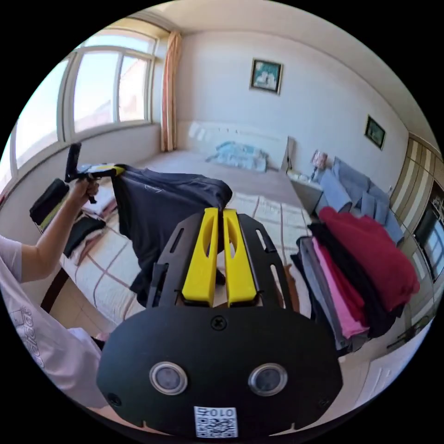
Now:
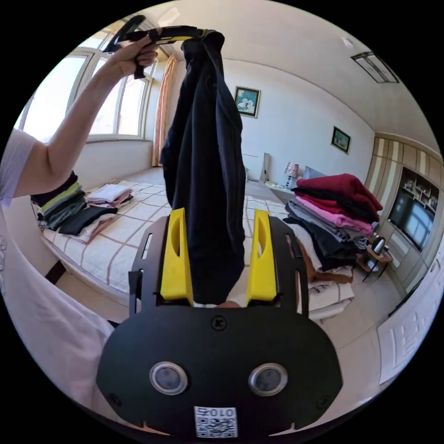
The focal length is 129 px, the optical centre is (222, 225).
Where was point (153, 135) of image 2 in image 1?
[160, 117]
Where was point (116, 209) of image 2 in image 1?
[103, 223]
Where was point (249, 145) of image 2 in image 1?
[270, 126]
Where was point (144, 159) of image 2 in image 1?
[152, 144]
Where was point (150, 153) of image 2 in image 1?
[158, 136]
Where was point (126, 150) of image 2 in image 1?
[129, 138]
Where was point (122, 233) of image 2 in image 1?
[105, 257]
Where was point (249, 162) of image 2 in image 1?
[270, 147]
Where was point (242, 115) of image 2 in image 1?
[261, 91]
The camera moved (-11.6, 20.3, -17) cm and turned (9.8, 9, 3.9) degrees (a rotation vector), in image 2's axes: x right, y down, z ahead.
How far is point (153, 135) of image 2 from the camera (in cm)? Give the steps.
In image 1: (160, 117)
Lens distortion: too large to triangulate
Depth by eye ~ 174.0 cm
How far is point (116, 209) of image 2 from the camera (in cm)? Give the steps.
In image 1: (103, 223)
Lens distortion: too large to triangulate
Depth by eye ~ 57.7 cm
